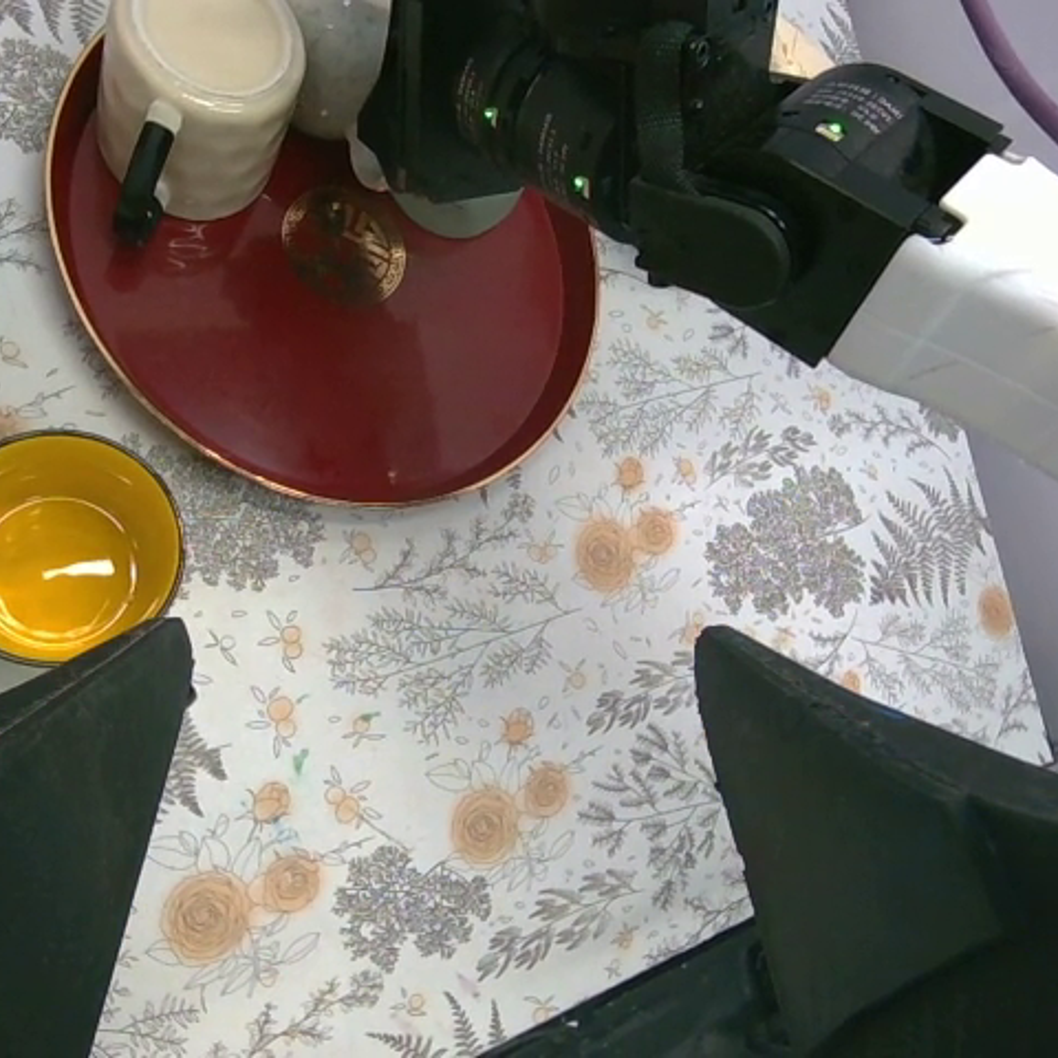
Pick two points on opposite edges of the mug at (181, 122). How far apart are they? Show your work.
Physical size ≈ 9.1 cm
Endpoints: (98, 122), (289, 122)
Size in the image = 289 − 98 = 191 px
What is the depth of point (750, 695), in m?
0.12
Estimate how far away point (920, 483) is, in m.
0.65
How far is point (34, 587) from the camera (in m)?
0.38
